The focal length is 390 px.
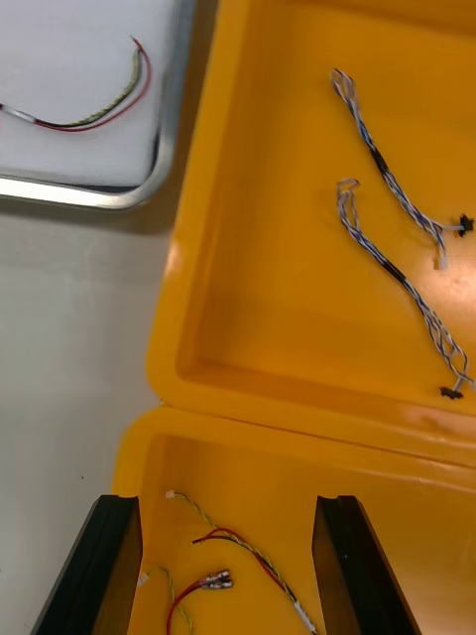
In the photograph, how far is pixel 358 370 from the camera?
0.913 ft

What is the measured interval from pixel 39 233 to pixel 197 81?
155 mm

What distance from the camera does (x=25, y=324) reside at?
10.74 inches

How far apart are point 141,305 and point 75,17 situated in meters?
0.21

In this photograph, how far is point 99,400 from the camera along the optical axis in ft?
0.90

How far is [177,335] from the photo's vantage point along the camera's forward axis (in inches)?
8.41

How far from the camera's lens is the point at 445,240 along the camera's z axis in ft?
0.91

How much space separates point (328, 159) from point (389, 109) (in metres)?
0.06

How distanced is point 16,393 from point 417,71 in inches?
14.37

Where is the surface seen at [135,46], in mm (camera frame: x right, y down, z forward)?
(-67, -193, 275)

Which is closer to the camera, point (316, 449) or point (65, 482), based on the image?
point (316, 449)

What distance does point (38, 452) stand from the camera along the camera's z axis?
274 mm

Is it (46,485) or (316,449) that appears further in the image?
(46,485)

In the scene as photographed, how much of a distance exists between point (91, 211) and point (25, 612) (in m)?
0.29

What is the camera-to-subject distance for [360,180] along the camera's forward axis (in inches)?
10.89

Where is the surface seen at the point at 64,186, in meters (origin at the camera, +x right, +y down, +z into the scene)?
(-0.116, -0.092, 0.274)

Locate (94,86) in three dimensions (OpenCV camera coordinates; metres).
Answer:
(-0.096, -0.164, 0.275)

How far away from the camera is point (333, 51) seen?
0.903 feet

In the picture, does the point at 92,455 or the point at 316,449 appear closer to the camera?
the point at 316,449

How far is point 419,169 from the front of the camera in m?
0.28

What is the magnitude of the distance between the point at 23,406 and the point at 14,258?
0.341 feet
